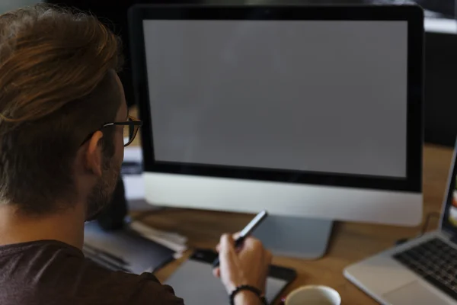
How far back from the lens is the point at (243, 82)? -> 153.2 centimetres
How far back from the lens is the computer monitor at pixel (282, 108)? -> 152.5 centimetres
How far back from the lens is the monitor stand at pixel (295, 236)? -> 163.1 centimetres
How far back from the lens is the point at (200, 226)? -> 168.5 centimetres
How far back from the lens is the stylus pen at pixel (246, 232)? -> 151.7 centimetres
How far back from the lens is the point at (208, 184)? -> 160.6 centimetres
